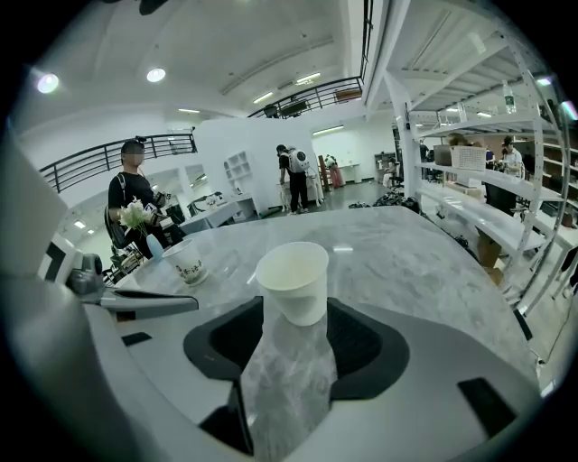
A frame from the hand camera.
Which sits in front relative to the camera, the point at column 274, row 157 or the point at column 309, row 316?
The point at column 309, row 316.
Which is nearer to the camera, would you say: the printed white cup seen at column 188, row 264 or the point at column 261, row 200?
The printed white cup seen at column 188, row 264.
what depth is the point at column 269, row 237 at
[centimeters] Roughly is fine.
39 centimeters.
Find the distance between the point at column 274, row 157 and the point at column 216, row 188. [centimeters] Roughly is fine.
224 centimeters.
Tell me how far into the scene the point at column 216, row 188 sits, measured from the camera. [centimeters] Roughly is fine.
409 centimeters.
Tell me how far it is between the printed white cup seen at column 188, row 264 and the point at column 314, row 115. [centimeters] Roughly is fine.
530 centimeters.
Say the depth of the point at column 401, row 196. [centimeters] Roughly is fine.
208 centimeters.
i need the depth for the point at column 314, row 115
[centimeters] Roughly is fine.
365 centimeters.
